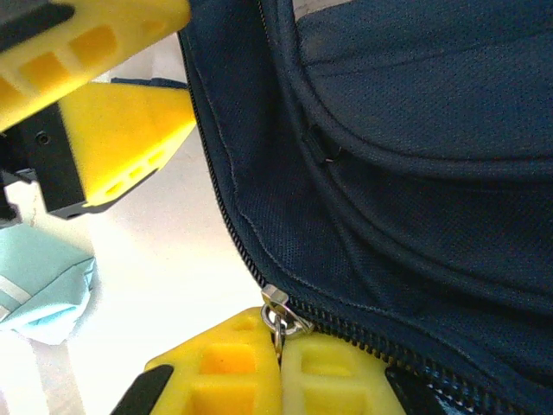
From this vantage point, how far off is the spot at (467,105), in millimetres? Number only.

85

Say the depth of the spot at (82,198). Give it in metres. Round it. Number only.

0.14

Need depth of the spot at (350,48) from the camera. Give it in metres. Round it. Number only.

0.10

